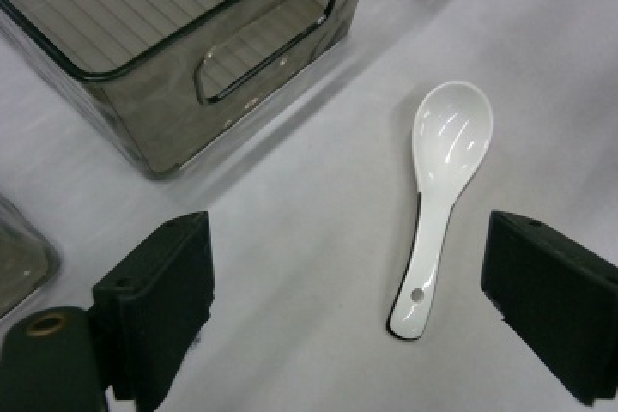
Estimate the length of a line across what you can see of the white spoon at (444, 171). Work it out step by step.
Actual span ≈ 13.4 cm
Edge pixels: (411, 338), (462, 81)
Span in the image = √((462 - 411)² + (338 - 81)²) = 262 px
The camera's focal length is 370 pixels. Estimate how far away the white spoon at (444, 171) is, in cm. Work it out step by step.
Depth = focal length · actual span / span in the image = 370 · 13.4 / 262 = 18.9 cm
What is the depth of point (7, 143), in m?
0.174
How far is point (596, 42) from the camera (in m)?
0.262
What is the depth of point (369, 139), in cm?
20.5
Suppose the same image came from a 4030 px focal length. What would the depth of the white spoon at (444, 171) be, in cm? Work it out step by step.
Depth = focal length · actual span / span in the image = 4030 · 13.4 / 262 = 206.1 cm
